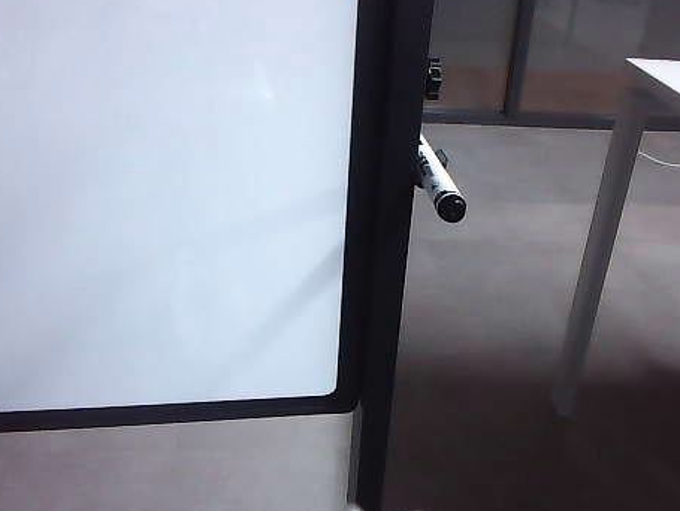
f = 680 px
Which is further off, the slanted leg at (595, 254) or pixel (102, 339)?
a: pixel (102, 339)
b: the slanted leg at (595, 254)

b

What is the depth value of the black upright post at (393, 178)?
a: 0.22 m
b: 0.38 m

b

Camera distance of the marker pen at (438, 184)?
a: 0.21 m
b: 0.35 m
c: 0.58 m

b

If I'm looking through this camera, how far away is pixel (443, 102)?
a: 6.47 m
b: 13.73 m
c: 3.05 m

c

Is the gap between the camera and pixel (277, 486) smaller than 3 m?
a: No
b: Yes

b

which one closer to camera, pixel (577, 314) or pixel (635, 327)?
a: pixel (635, 327)
b: pixel (577, 314)

b

